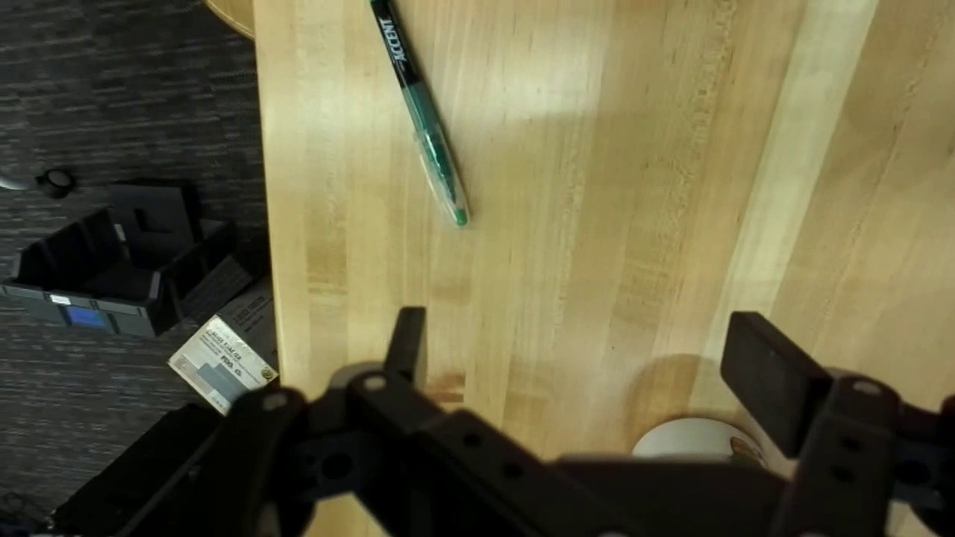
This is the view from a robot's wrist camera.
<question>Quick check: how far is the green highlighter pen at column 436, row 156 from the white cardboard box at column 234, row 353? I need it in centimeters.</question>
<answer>117.4</answer>
